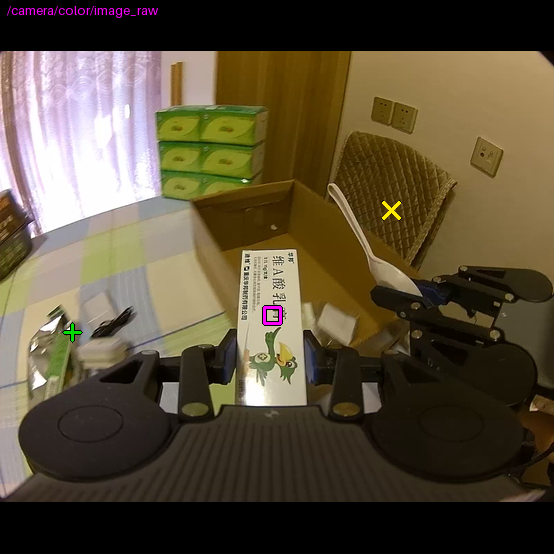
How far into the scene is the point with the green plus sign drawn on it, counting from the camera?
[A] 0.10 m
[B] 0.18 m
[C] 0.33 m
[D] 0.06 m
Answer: [C] 0.33 m
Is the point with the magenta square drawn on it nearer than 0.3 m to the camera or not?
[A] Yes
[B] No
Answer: [A] Yes
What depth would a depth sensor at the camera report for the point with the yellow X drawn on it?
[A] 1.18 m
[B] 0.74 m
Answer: [B] 0.74 m
